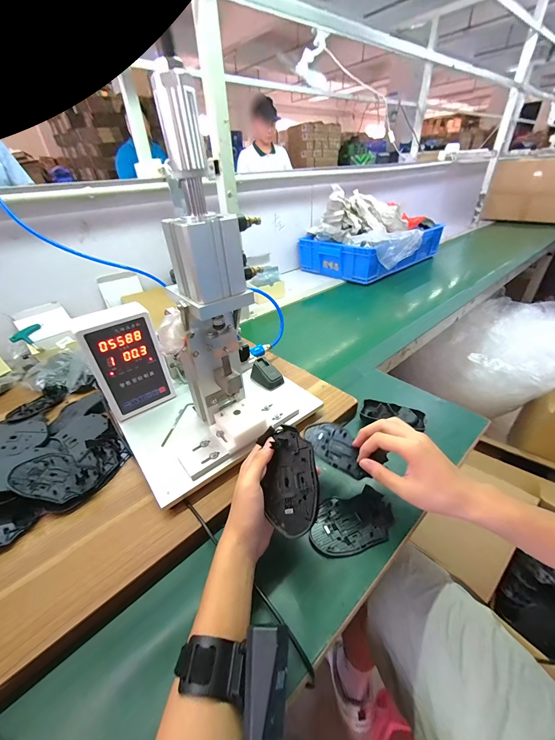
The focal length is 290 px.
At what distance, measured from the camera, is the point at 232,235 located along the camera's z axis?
0.993 ft

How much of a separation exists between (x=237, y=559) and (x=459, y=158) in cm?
245.0

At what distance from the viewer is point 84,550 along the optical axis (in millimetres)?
362

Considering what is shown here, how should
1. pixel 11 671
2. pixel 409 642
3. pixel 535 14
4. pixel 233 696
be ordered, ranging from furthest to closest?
1. pixel 535 14
2. pixel 409 642
3. pixel 11 671
4. pixel 233 696

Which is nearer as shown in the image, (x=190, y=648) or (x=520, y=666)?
(x=190, y=648)

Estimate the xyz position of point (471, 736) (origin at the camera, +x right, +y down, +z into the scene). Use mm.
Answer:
(230, 437, 344)

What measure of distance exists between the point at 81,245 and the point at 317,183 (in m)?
0.94

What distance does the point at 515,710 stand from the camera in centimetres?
34.5

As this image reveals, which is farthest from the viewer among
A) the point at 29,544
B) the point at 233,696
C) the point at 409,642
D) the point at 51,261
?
the point at 51,261

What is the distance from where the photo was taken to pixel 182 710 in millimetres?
227

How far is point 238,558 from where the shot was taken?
11.73 inches

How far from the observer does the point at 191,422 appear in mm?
498

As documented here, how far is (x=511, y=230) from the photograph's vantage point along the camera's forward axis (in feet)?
6.79

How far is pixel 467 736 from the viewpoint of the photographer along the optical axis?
34.5cm

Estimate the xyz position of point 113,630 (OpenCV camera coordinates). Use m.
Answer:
(-0.181, 0.289, 0.320)

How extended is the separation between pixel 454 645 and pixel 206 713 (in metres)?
0.36

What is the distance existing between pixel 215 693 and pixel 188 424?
1.076ft

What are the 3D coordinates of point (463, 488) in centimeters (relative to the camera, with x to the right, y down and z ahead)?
(21.3, 13.6, 33.0)

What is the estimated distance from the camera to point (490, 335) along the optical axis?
1.18 m

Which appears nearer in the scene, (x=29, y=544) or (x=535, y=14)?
(x=29, y=544)

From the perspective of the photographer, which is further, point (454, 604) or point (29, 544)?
point (454, 604)

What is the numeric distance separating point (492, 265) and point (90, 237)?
246.7 centimetres

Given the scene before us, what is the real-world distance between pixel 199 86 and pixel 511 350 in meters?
1.32
